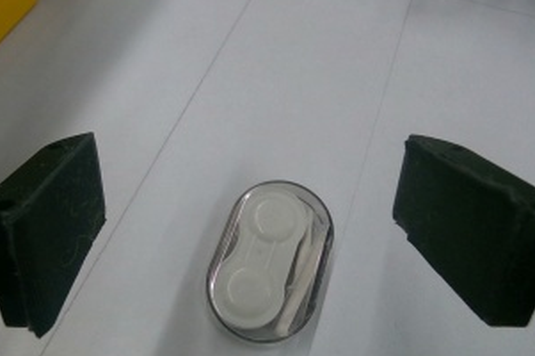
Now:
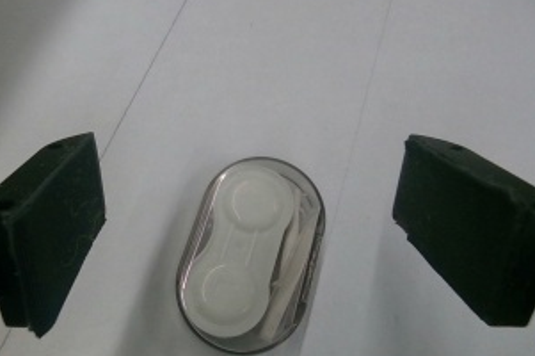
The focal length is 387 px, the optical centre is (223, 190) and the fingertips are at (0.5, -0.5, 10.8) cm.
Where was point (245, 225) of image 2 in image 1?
[265, 236]
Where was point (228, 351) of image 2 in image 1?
[249, 339]
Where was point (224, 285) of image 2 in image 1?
[247, 284]
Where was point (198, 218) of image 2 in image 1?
[225, 229]
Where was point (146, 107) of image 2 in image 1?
[183, 138]
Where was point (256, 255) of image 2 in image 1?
[274, 261]
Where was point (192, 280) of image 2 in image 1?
[220, 279]
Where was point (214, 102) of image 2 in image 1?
[241, 135]
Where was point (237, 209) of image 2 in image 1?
[259, 222]
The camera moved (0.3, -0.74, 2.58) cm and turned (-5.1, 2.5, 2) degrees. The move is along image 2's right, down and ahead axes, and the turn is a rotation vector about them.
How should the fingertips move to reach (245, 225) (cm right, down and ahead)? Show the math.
Same point in image 1: (265, 236)
Lens distortion: small
Corrected for the turn = (265, 236) rotated by (5.1, -2.5, -2) degrees = (249, 200)
Parallax in y = 200 - 225 = -25 px
Pixels from centre = 200 - 190 = 10 px
Depth = (focal length · move down - pixels from centre · move ahead) / parallax = (387 · (-0.74) - 10 · 2.58) / (-25) = (-286.38 - 25.8) / (-25) = -312.18 / (-25) = 12.5 cm
Right of the camera = (x - centre x) · depth / focal length = (245 - 223) · 12.5 / 387 = 0.7 cm
Down from the camera = (y - centre y) · depth / focal length = (225 - 190) · 12.5 / 387 = 1.1 cm
From the fingertips = (right, down, depth) - fingertips = (0.7, 1.1, 12.5) - (0.5, -0.5, 10.8) = (0.2, 1.6, 1.7) cm
Between the fingers? no
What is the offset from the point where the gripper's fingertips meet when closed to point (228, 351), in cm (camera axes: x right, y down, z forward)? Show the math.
Same point in image 1: (249, 339)
Lens distortion: small
Corrected for the turn = (249, 339) rotated by (5.1, -2.5, -2) degrees = (236, 300)
Parallax in y = 300 - 351 = -51 px
Pixels from centre = 300 - 190 = 110 px
Depth = (focal length · move down - pixels from centre · move ahead) / parallax = (387 · (-0.74) - 110 · 2.58) / (-51) = (-286.38 - 283.8) / (-51) = -570.18 / (-51) = 11.2 cm
Right of the camera = (x - centre x) · depth / focal length = (228 - 223) · 11.2 / 387 = 0.1 cm
Down from the camera = (y - centre y) · depth / focal length = (351 - 190) · 11.2 / 387 = 4.7 cm
From the fingertips = (right, down, depth) - fingertips = (0.1, 4.7, 11.2) - (0.5, -0.5, 10.8) = (-0.4, 5.2, 0.4) cm
Between the fingers? no
